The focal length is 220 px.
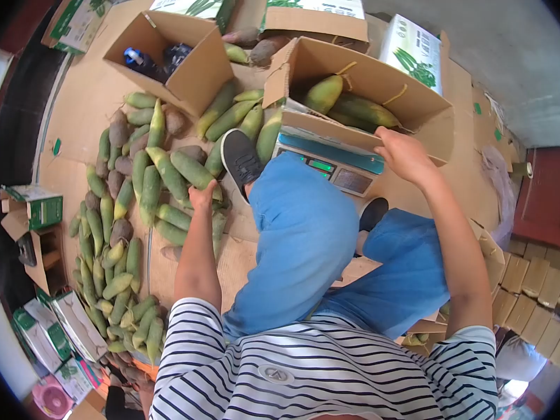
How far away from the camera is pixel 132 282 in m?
0.68

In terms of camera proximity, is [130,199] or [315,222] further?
[130,199]

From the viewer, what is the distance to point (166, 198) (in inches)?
26.44

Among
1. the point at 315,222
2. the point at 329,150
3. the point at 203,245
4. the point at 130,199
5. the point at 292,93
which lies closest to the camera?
the point at 315,222

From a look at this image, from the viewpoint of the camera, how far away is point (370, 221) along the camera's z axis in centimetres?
64.0

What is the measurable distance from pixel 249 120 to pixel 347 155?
31.7 cm

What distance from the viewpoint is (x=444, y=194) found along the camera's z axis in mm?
249

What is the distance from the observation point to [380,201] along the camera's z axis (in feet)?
2.24

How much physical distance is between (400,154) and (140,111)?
813 mm

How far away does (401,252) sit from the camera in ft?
1.31

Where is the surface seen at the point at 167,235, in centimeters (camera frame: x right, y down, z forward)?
(-37.8, 8.8, 65.2)

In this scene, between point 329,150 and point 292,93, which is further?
point 329,150

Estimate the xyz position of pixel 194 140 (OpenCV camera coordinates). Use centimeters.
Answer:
(-29.8, -23.7, 67.8)

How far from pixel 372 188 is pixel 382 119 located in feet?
0.87

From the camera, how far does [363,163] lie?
0.59 meters

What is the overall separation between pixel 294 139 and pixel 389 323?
20.21 inches

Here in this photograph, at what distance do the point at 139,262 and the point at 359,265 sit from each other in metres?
0.84

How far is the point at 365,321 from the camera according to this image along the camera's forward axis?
1.250ft

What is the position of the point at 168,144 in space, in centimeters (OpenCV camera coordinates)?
(-39.9, -23.1, 67.1)

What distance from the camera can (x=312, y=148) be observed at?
0.59 metres

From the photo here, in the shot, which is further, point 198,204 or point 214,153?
point 214,153

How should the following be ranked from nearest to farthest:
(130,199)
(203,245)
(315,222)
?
(315,222), (203,245), (130,199)

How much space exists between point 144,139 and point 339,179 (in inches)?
26.56
